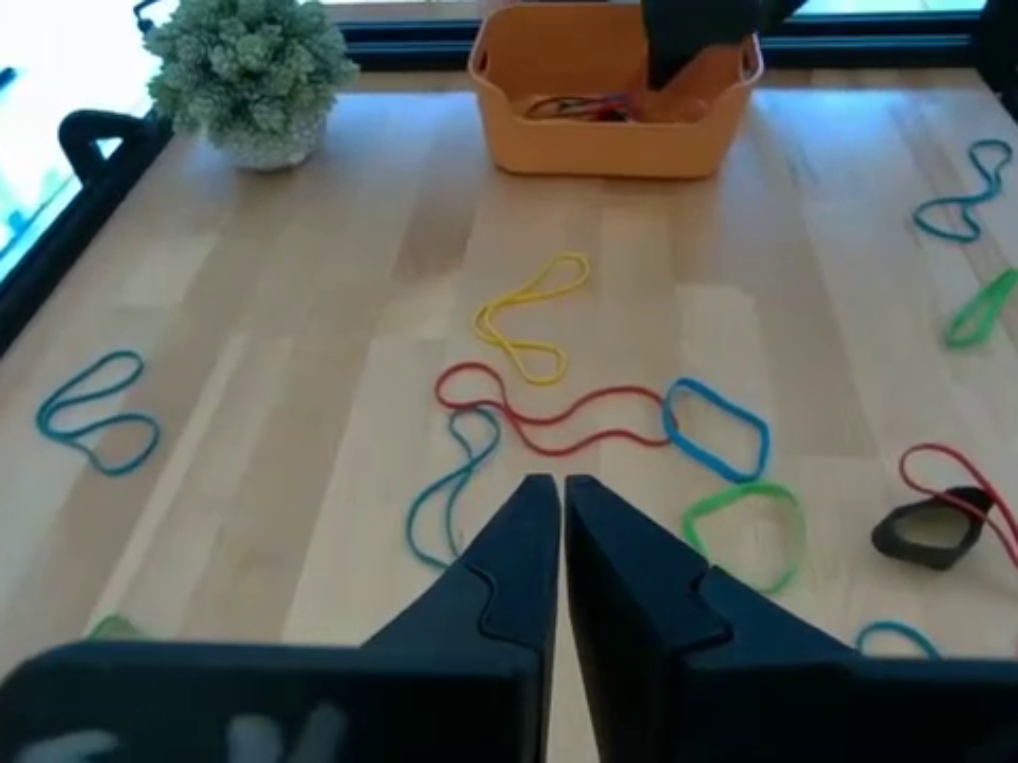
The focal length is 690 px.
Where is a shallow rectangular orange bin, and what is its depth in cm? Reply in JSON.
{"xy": [558, 49], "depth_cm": 57.6}
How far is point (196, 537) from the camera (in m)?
0.344
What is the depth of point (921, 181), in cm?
49.9
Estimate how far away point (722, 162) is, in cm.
50.2
